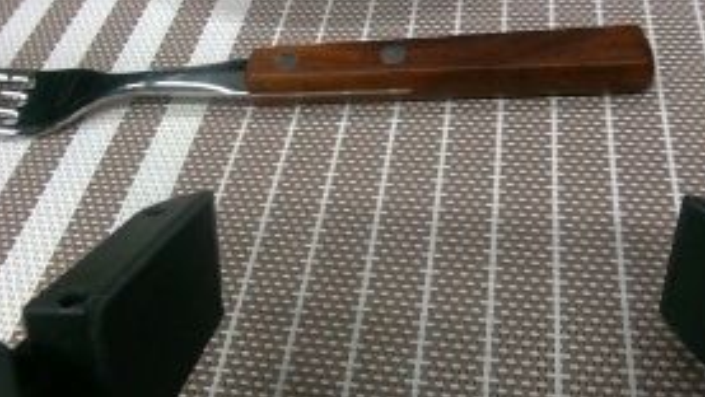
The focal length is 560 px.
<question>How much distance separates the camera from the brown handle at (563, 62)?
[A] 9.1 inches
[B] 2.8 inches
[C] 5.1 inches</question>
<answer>[C]</answer>
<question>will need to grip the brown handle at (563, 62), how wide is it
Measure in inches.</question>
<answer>0.6 inches</answer>
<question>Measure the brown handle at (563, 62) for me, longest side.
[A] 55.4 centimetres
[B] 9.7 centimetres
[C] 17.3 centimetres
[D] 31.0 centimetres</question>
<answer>[B]</answer>
